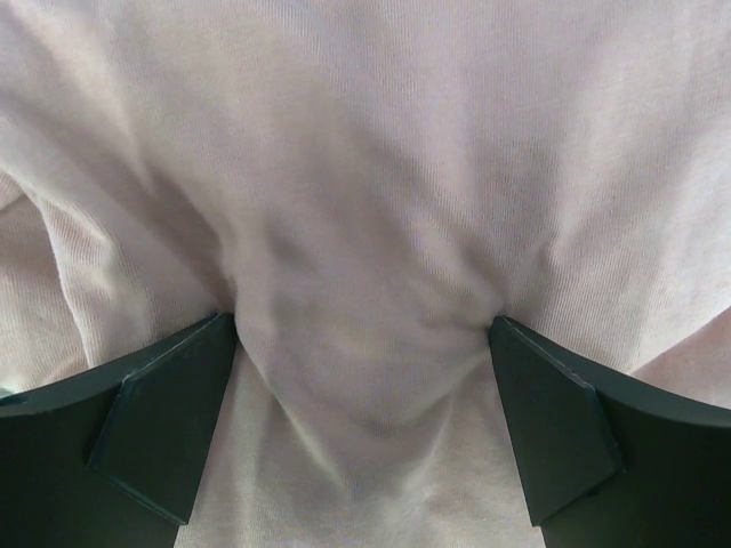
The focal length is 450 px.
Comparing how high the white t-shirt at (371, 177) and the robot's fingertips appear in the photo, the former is higher.
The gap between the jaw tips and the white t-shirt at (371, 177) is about 5.1 centimeters.
